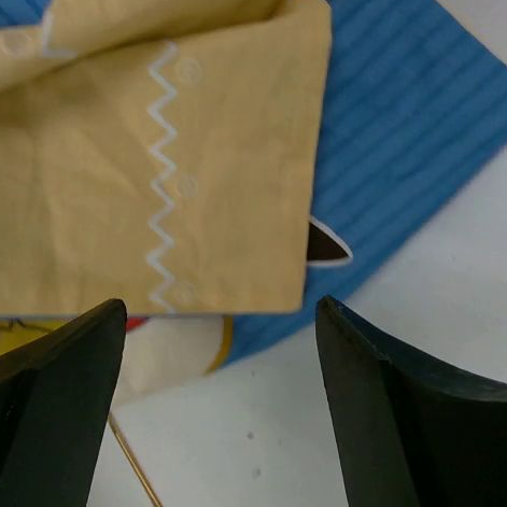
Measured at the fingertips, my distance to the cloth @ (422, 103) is 6.0 inches.
